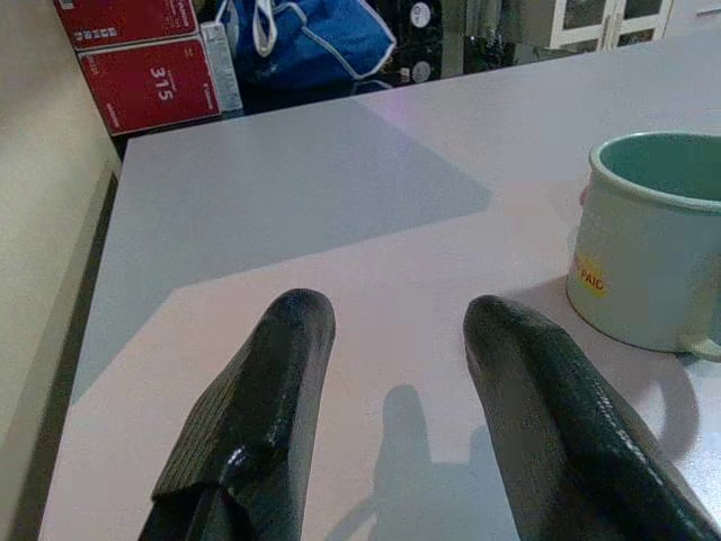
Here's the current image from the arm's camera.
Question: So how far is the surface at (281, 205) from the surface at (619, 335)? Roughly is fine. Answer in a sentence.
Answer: The distance of the surface at (281, 205) from the surface at (619, 335) is about 11 inches.

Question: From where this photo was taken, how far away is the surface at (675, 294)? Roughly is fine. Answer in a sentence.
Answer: By my estimate, the surface at (675, 294) is 8 inches from the camera.

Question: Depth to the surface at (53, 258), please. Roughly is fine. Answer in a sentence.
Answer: By my estimate, the surface at (53, 258) is 14 inches from the camera.

